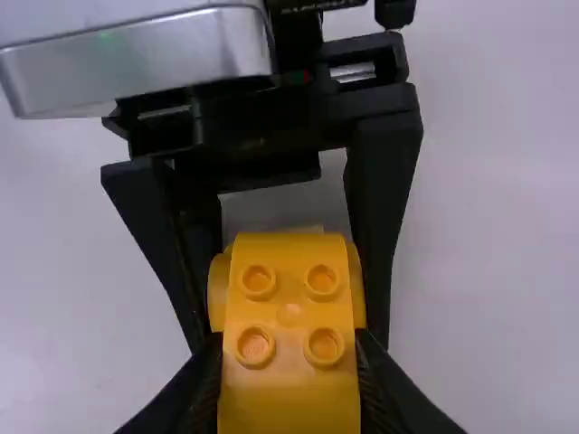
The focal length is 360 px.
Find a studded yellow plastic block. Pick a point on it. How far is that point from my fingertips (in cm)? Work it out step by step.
Where the fingertips would meet: at (293, 351), depth ≈ 9.5 cm
Studded yellow plastic block: at (289, 303), depth ≈ 8.7 cm
Forward = object depth − fingertip depth = 8.7 − 9.5 = -0.8 cm
Right of the fingertips ≈ -0.1 cm
Down from the fingertips ≈ -1.5 cm
Distance = √(forward² + right² + down²) = √((-0.8)² + (-0.1)² + (-1.5)²) = 1.7 cm
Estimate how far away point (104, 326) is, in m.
0.15
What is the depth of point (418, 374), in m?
0.13
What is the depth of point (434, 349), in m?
0.13
